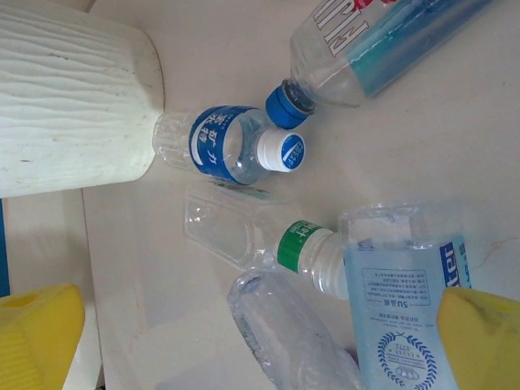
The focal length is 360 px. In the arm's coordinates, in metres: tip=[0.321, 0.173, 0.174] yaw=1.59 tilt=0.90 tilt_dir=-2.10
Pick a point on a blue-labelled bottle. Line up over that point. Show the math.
Blue-labelled bottle: pixel (226, 144)
Spot straight below the gripper: (437, 238)
Gap right in the picture ≈ -0.145 m
Gap up in the picture ≈ 0.049 m
Picture right, in the arm's axes = (cos(yaw), sin(yaw)) = (cos(1.59), sin(1.59)) = (-0.019, 1.000)
Picture up, in the arm's axes = (-sin(yaw), cos(yaw)) = (-1.000, -0.019)
Move = gap right × picture right + gap up × picture up = -0.145 × (-0.019, 1.000) + 0.049 × (-1.000, -0.019) = (-0.046, -0.146) m
Target = tip + move = (0.321, 0.173) + (-0.046, -0.146) = (0.275, 0.027) m
Length of the move = √((-0.046)² + (-0.146)²) = 0.153 m
Lined up before moving (within 0.02 m)? 0.153 ≥ 0.02, so no
